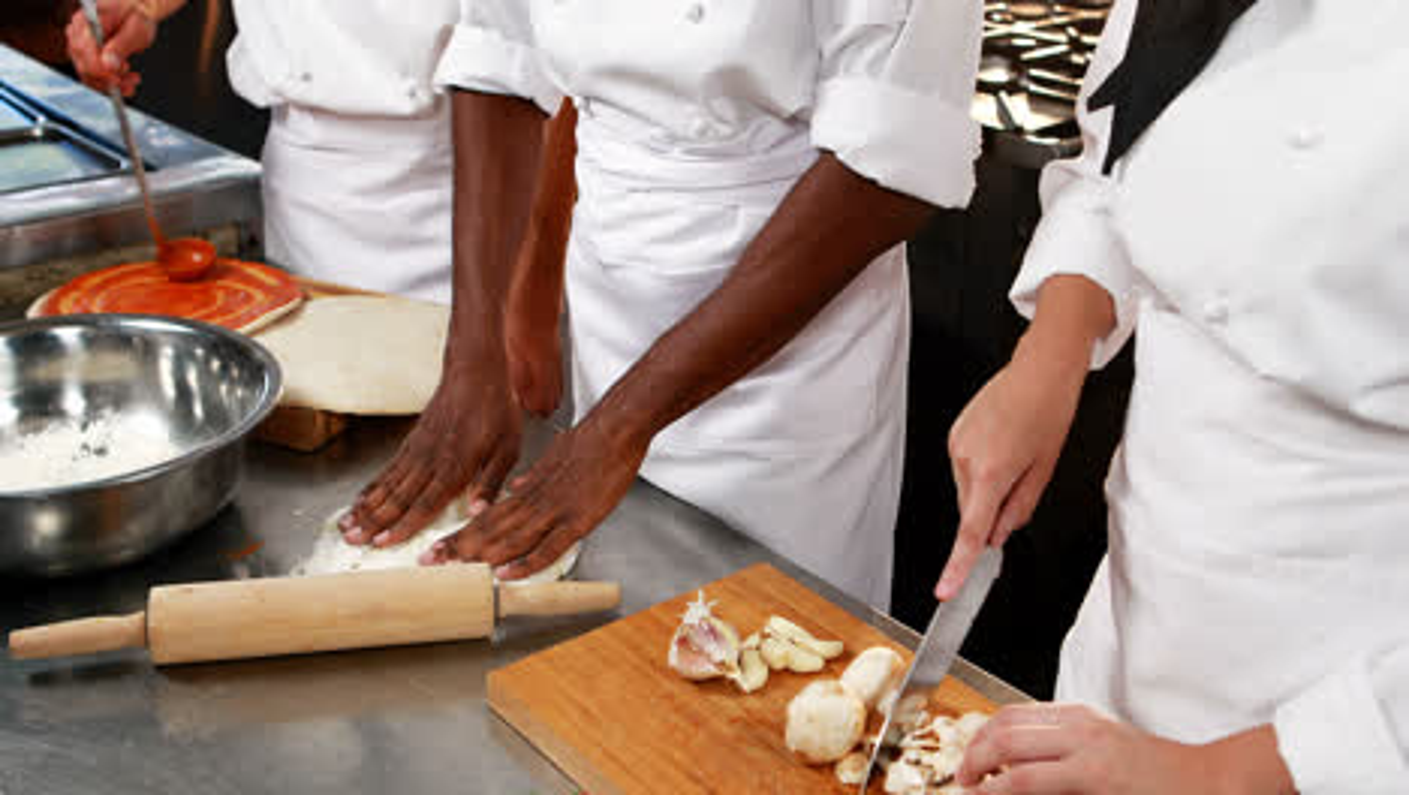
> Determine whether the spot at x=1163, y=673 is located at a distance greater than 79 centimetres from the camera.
yes
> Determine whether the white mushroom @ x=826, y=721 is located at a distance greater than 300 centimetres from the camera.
no
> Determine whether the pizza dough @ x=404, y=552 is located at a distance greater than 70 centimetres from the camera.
yes
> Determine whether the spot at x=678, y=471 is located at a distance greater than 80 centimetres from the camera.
yes
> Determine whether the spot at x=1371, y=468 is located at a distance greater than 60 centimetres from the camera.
yes
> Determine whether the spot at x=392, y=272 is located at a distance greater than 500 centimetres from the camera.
no
